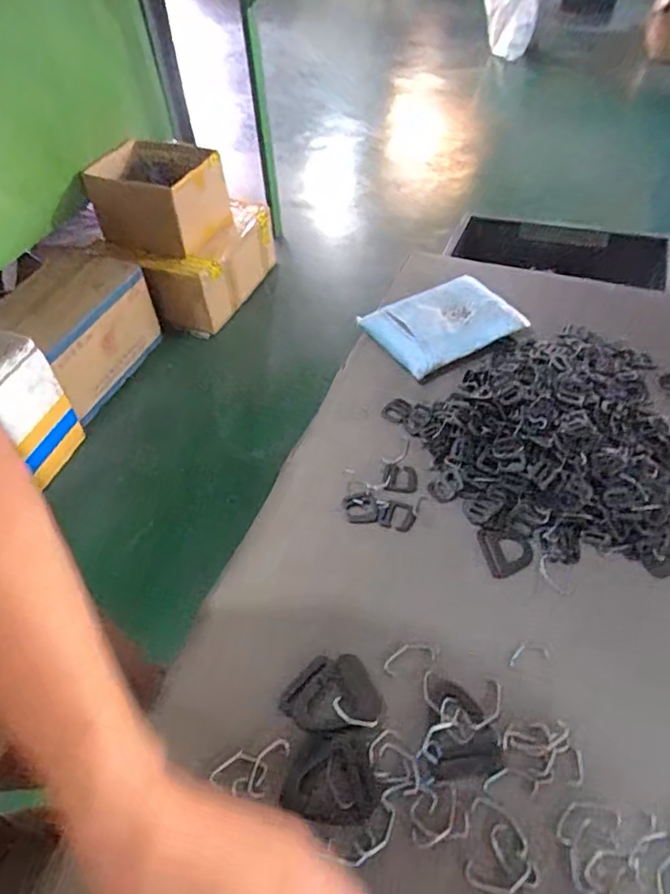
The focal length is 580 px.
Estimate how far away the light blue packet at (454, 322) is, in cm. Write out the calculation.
Opposite edges: (357, 320), (529, 326)
Physical size ≈ 20.2 cm
Size in the image = √((529 - 357)² + (326 - 320)²) = 172 px
Depth = focal length · physical size / size in the image = 580 · 20.2 / 172 = 68.1 cm
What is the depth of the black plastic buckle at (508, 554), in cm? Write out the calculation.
Opposite edges: (481, 553), (533, 553)
Physical size ≈ 4.5 cm
Size in the image = 533 - 481 = 52 px
Depth = focal length · physical size / size in the image = 580 · 4.5 / 52 = 50.2 cm
